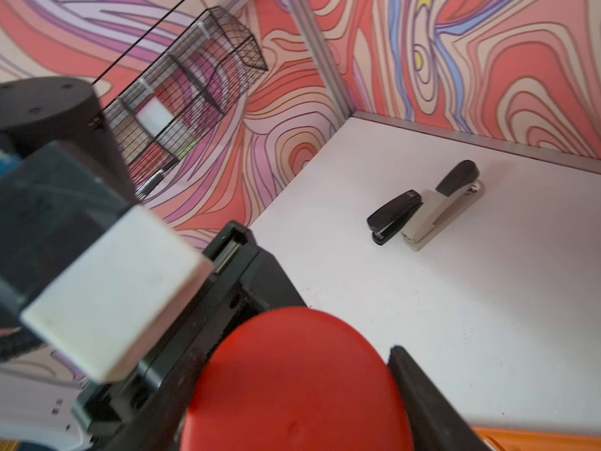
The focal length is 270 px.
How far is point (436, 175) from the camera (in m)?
0.513
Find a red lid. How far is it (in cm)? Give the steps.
Location: (295, 386)
Endpoints: (200, 379), (392, 379)
Size in the image = 392 - 200 = 192 px
Actual size: about 5.5 cm
Distance from the camera = focal length * actual size / size in the image = 270 * 5.5 / 192 = 7.7 cm
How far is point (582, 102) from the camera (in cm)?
37.3
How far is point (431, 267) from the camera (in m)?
0.419
